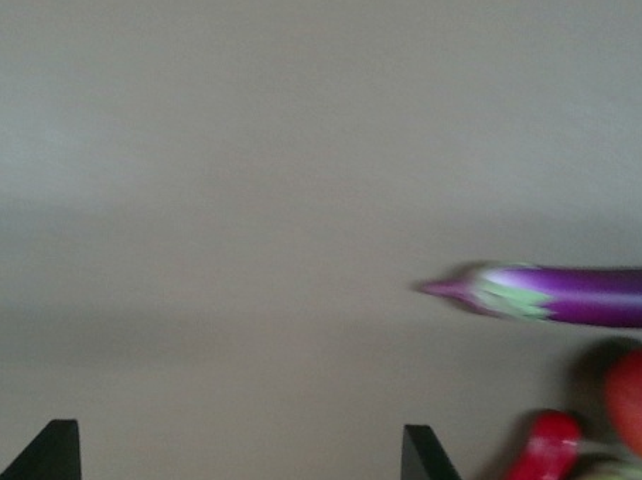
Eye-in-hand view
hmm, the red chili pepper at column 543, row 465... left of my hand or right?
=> The answer is right.
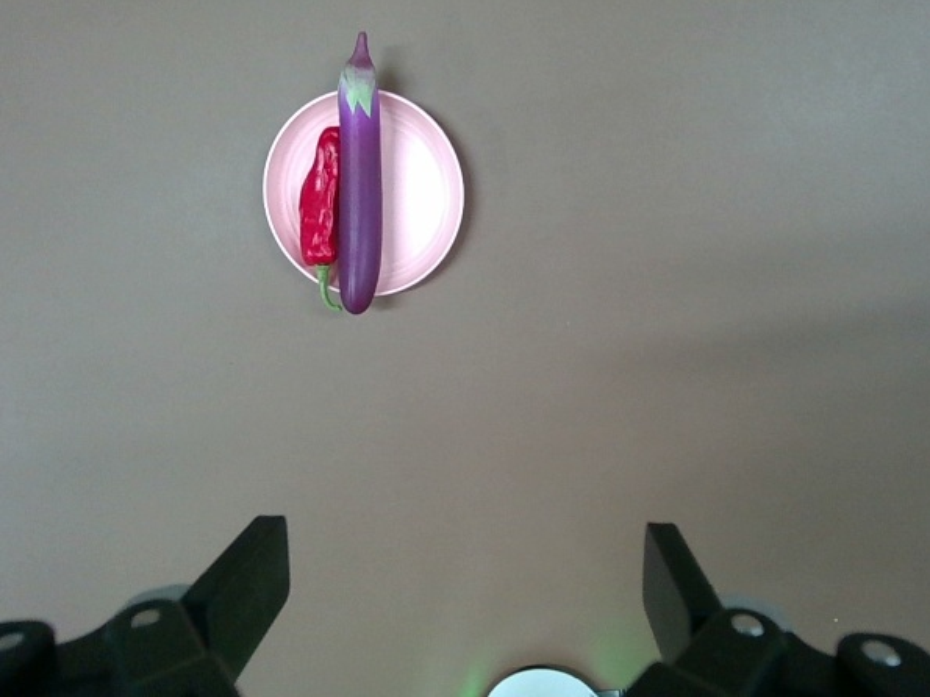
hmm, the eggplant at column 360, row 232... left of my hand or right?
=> The answer is left.
